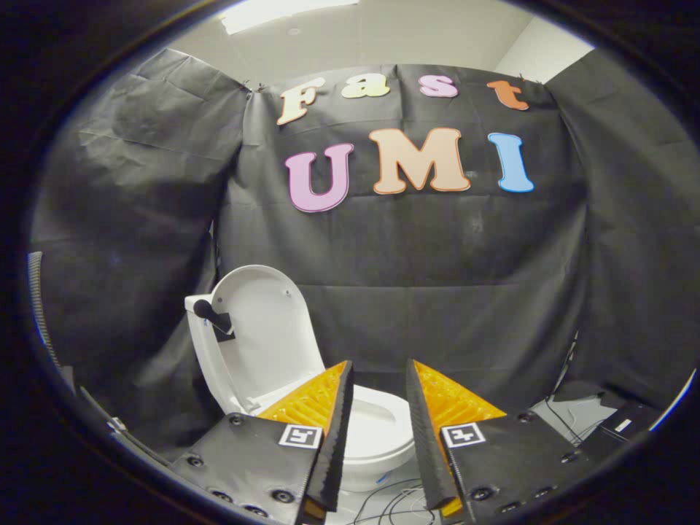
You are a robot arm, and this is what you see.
Prompt: Measure the straight-line distance from the spot at [199, 197] to the small dark knob-like handle at [212, 315]. In cm, please.
Response: I get 65.2cm.

Prompt: Okay, how far behind the small dark knob-like handle at [212, 315] does the spot at [276, 223] sit? In cm, please.
Response: Depth difference is 51.2cm.

Prompt: Report the depth value at the spot at [292, 317]. In cm, please.
Response: 69.2cm.

Prompt: So how far away from us is the spot at [337, 319] in this picture? In cm, please.
Response: About 86.7cm from the camera.

Prompt: Next, the distance between the spot at [276, 223] and the spot at [292, 317]. In cm, please.
Response: roughly 47.1cm

Prompt: How far does the spot at [456, 284] lie from the point of view of this shot? In cm, please.
Response: Roughly 76.1cm.

Prompt: Check whether the distance from the camera to the spot at [234, 275] is below 100cm. (Y/N)
Response: Y.

Prompt: Along the viewing direction, how far away is the spot at [199, 197]? In cm, please.
Response: The spot at [199, 197] sits about 80.5cm away.

